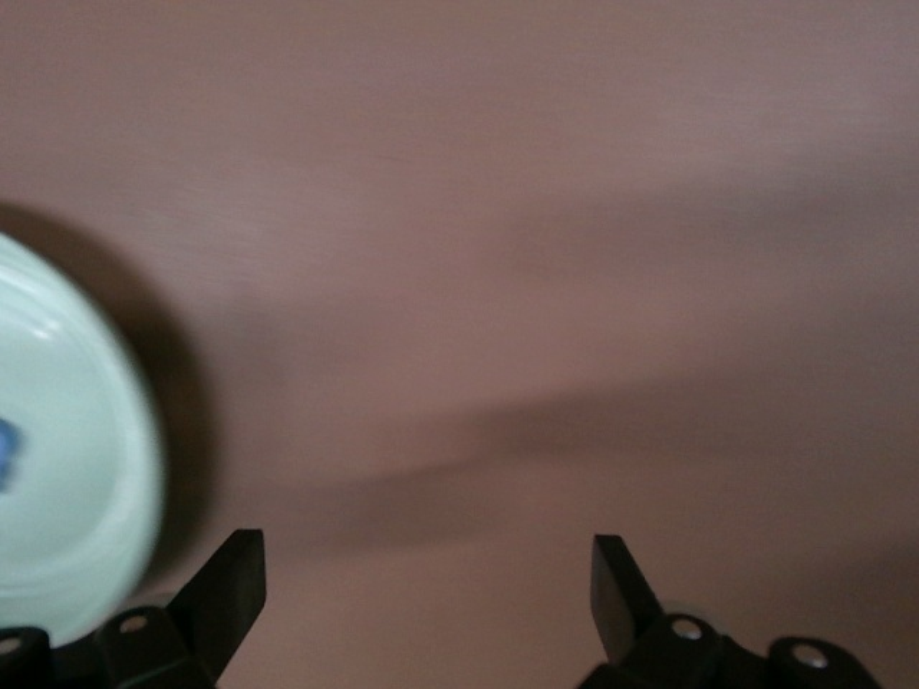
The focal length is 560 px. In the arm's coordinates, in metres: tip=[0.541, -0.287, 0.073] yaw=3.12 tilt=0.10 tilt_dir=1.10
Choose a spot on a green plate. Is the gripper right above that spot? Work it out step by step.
Green plate: pixel (81, 451)
Spot straight below the gripper: (448, 460)
Error right in the image: about -0.162 m
Error up in the image: about 0.006 m
Image right, in the arm's axes = (cos(yaw), sin(yaw)) = (cos(3.12), sin(3.12)) = (-1.000, 0.022)
Image up, in the arm's axes = (-sin(yaw), cos(yaw)) = (-0.022, -1.000)
Move = error right * image right + error up * image up = -0.162 * (-1.000, 0.022) + 0.006 * (-0.022, -1.000) = (0.162, -0.010) m
New position = tip + move = (0.541, -0.287) + (0.162, -0.010) = (0.703, -0.297) m
Length of the move = sqrt(0.162^2 + (-0.010)^2) = 0.162 m
Lined up (within 0.02 m)? 0.162 >= 0.02, so no
